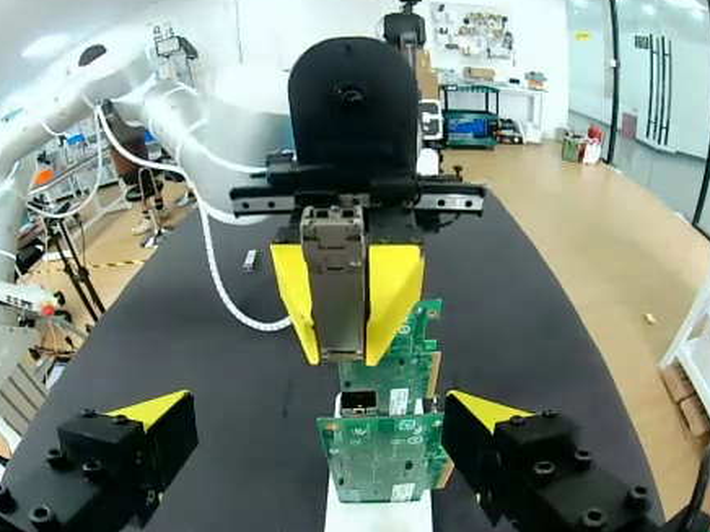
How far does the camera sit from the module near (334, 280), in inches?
About 3.4 inches.
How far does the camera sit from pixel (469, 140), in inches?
About 137.1 inches.
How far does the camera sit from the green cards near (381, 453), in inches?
About 5.8 inches.
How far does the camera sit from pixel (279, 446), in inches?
About 10.4 inches.
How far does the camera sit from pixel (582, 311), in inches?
About 54.2 inches.
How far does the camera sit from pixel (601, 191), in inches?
About 99.3 inches.
